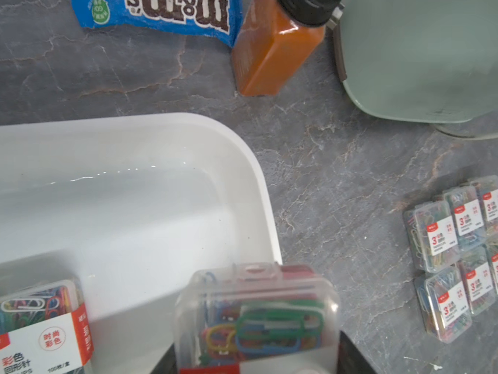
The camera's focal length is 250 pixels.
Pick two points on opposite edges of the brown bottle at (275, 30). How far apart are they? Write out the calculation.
Real size ~ 5.6 cm
Endpoints: (245, 18), (316, 46)
Size in the image = sqrt((316 - 245)**2 + (46 - 18)**2) = 76 px
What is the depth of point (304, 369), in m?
0.073
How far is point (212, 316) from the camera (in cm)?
7.0
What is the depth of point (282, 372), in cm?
7.2
